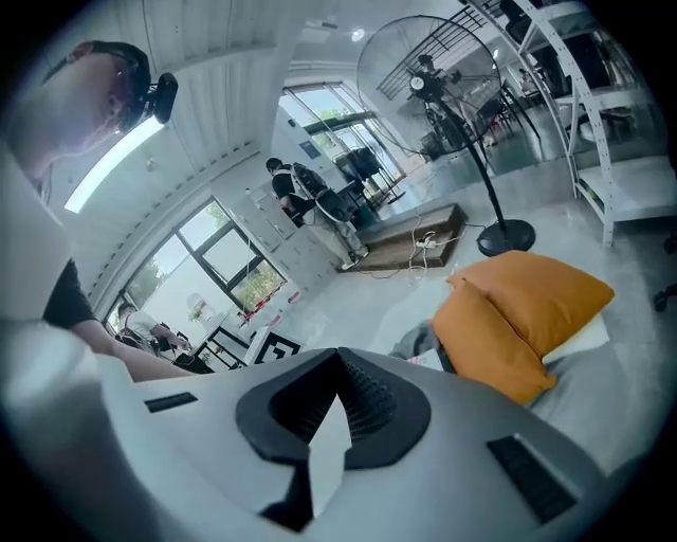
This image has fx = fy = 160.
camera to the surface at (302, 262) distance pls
The depth is 2.503 m.
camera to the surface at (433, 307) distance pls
The depth is 0.649 m.
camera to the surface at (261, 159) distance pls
The depth is 2.662 m.
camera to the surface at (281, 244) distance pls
The depth is 2.368 m.
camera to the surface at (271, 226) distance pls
The depth is 2.297 m.
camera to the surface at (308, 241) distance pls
The depth is 2.549 m.
